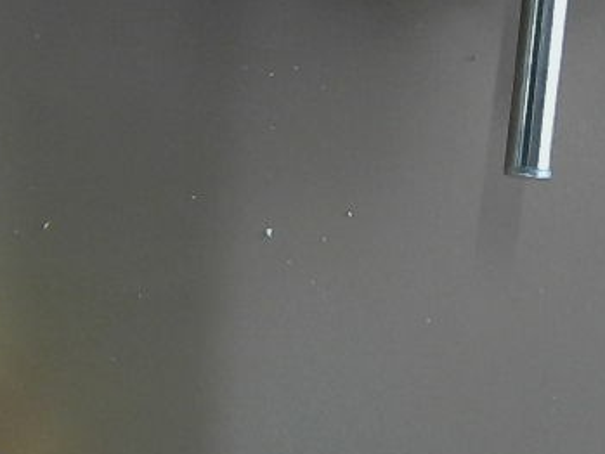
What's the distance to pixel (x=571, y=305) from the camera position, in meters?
Roughly 0.366 meters
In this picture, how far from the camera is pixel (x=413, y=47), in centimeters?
Roughly 35.4 centimeters
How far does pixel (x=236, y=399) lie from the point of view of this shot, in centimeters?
Roughly 38.0 centimeters
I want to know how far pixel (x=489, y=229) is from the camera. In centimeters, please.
Roughly 36.3 centimeters
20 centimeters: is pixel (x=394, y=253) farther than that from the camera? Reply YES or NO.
YES
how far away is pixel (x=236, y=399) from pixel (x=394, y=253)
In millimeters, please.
Roughly 98 millimeters
